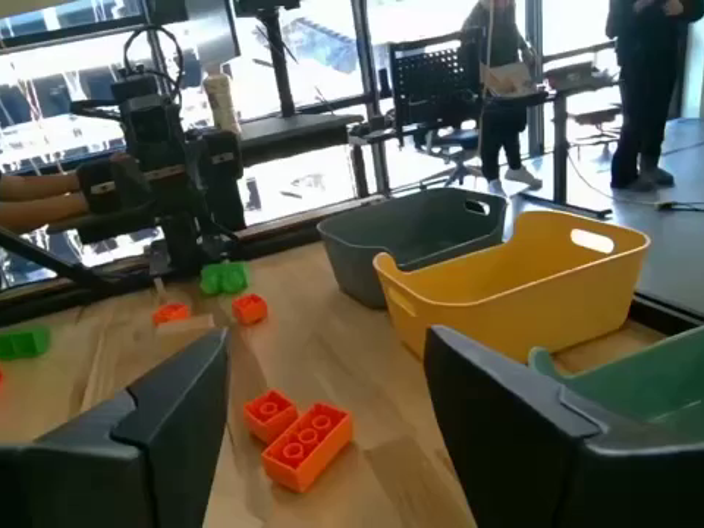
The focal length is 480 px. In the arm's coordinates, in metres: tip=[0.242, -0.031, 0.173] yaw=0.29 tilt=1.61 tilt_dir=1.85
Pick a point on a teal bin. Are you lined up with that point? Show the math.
Teal bin: pixel (675, 387)
Going straight down, the gripper lands: below the picture
Gap right in the picture ≈ 0.216 m
Gap up in the picture ≈ 0.167 m
Picture right, in the arm's axes = (cos(yaw), sin(yaw)) = (cos(0.29), sin(0.29)) = (0.958, 0.286)
Picture up, in the arm's axes = (-sin(yaw), cos(yaw)) = (-0.286, 0.958)
Move = gap right · picture right + gap up · picture up = 0.216 · (0.958, 0.286) + 0.167 · (-0.286, 0.958) = (0.159, 0.222) m
New position = tip + move = (0.242, -0.031) + (0.159, 0.222) = (0.401, 0.191) m
Distance to move = √(0.159² + 0.222²) = 0.273 m
Lined up (within 0.02 m)? 0.273 ≥ 0.02, so no
